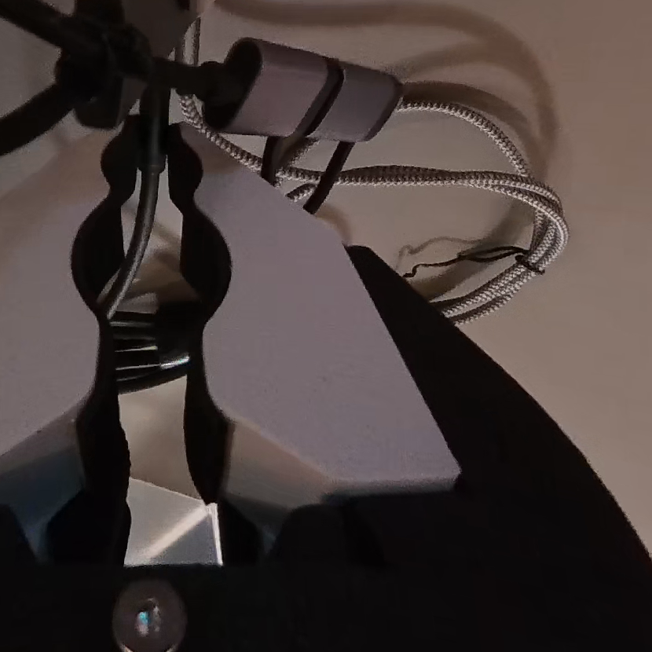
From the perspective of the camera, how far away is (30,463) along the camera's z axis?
0.217 feet

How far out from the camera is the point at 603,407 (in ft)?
1.25

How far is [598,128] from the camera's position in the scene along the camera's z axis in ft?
0.80

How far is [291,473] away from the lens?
0.07 meters

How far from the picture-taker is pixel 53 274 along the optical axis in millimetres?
83

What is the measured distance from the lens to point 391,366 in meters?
0.08

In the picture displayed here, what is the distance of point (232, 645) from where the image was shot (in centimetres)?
5.5

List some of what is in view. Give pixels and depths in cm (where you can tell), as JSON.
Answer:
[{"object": "thin black usb-c cable", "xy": [152, 193]}, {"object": "grey plug", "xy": [307, 95], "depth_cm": 10.9}, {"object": "braided cable", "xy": [555, 229]}]

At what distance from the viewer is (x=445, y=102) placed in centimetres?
21.9
